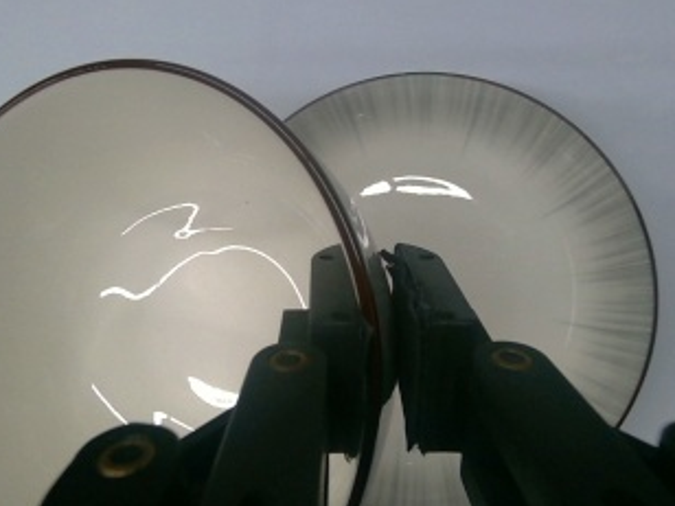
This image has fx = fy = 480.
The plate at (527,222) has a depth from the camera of 0.202m.
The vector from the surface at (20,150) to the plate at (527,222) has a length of 0.183m.
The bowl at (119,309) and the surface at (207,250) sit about 0.043m from each other.
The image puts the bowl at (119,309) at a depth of 0.165m.
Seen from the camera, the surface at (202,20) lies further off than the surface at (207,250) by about 0.114m.
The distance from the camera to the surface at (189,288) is 0.157m.
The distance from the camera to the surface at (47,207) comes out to 0.144m.
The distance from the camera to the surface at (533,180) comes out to 0.200m.
